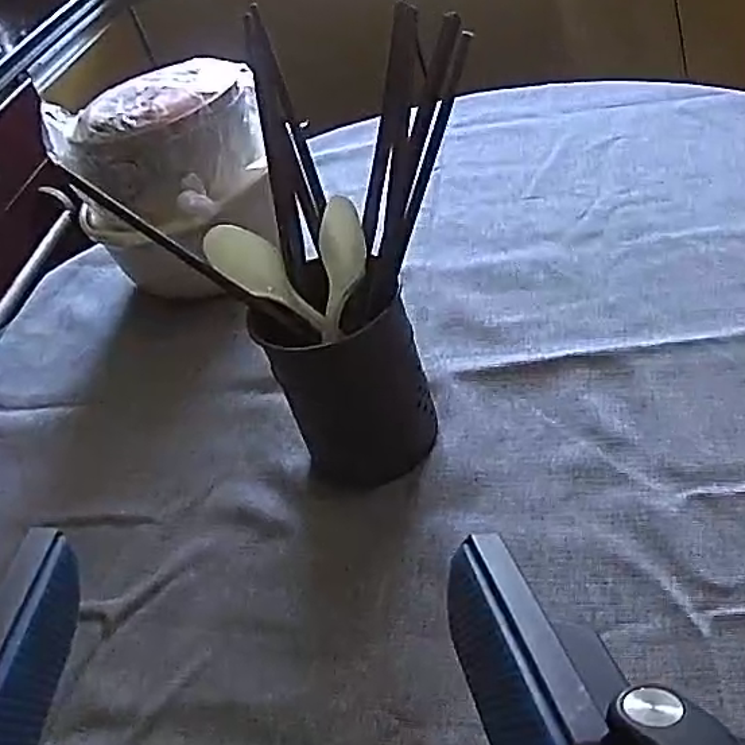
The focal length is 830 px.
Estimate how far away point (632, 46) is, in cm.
115.3
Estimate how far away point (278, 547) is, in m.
0.431
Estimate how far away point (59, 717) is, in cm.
38.7
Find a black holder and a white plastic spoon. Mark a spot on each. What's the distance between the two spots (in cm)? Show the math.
Black holder: at (363, 402), depth ~ 40.8 cm
White plastic spoon: at (236, 249), depth ~ 42.9 cm
Offset in the image plane ~ 10.0 cm
Depth offset = 42.9 - 40.8 = 2.1 cm
Total distance = sqrt(offset in the image plane**2 + depth offset**2) = sqrt(10.0**2 + 2.1**2) = 10.2 cm
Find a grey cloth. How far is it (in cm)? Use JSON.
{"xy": [722, 334], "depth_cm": 42.5}
